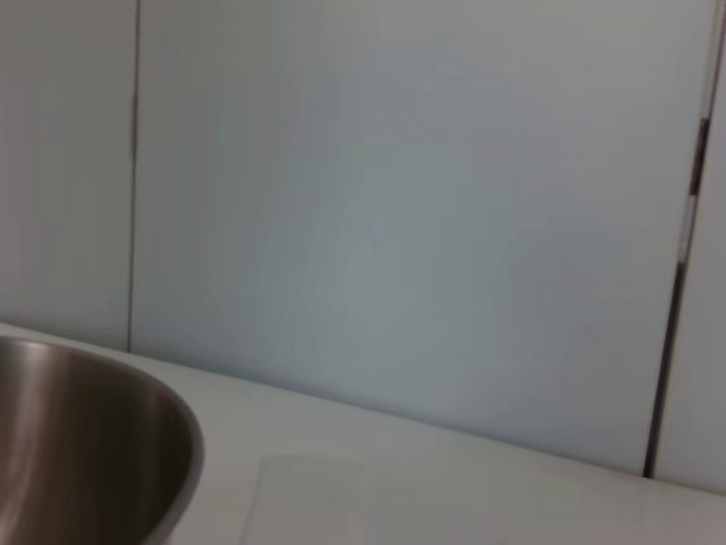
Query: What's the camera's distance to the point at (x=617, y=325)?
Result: roughly 41.3 cm
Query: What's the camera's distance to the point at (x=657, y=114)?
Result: roughly 38.6 cm
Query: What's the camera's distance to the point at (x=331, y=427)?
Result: roughly 44.3 cm
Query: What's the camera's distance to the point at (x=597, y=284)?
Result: roughly 41.4 cm
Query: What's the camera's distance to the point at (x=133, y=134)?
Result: roughly 55.1 cm
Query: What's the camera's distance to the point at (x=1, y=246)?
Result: roughly 61.8 cm
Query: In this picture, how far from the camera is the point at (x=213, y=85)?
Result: roughly 51.3 cm
